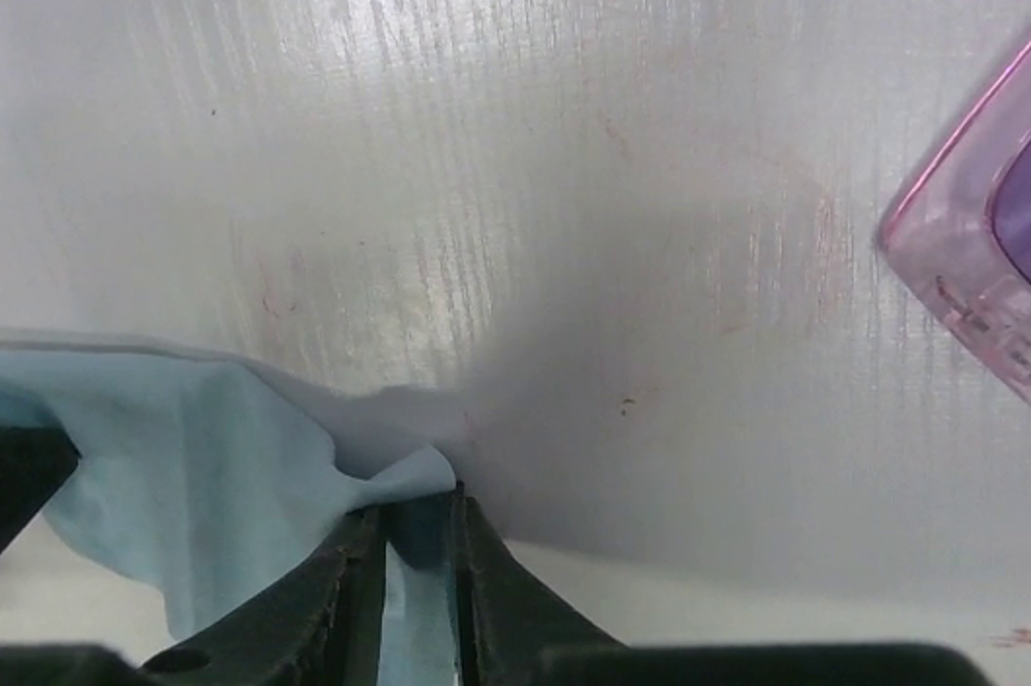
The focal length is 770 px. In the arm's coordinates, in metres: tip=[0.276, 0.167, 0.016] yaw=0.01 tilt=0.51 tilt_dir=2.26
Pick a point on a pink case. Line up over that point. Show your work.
Pink case: at (936, 234)
Spot straight below the gripper: (419, 513)
Offset right in the image ≈ 0.074 m
Offset up in the image ≈ 0.061 m
Image right, in the arm's axes = (cos(yaw), sin(yaw)) = (cos(0.01), sin(0.01)) = (1.000, 0.010)
Image up, in the arm's axes = (-sin(yaw), cos(yaw)) = (-0.010, 1.000)
Move = offset right × image right + offset up × image up = 0.074 × (1.000, 0.010) + 0.061 × (-0.010, 1.000) = (0.073, 0.062) m
Goal = tip + move = (0.276, 0.167) + (0.073, 0.062) = (0.349, 0.229) m
Length of the move = √(0.073² + 0.062²) = 0.096 m
Lined up to begin with (within 0.02 m)? 0.096 ≥ 0.02, so no
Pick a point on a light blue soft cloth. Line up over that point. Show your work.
Light blue soft cloth: at (207, 486)
Spot straight below the gripper: (419, 513)
Offset right in the image ≈ -0.050 m
Offset up in the image ≈ -0.003 m
Image right, in the arm's axes = (cos(yaw), sin(yaw)) = (cos(0.01), sin(0.01)) = (1.000, 0.010)
Image up, in the arm's axes = (-sin(yaw), cos(yaw)) = (-0.010, 1.000)
Move = offset right × image right + offset up × image up = -0.050 × (1.000, 0.010) + (-0.003) × (-0.010, 1.000) = (-0.050, -0.004) m
Goal = tip + move = (0.276, 0.167) + (-0.050, -0.004) = (0.226, 0.163) m
Length of the move = √((-0.050)² + (-0.004)²) = 0.050 m
Lined up to begin with (within 0.02 m)? 0.050 ≥ 0.02, so no
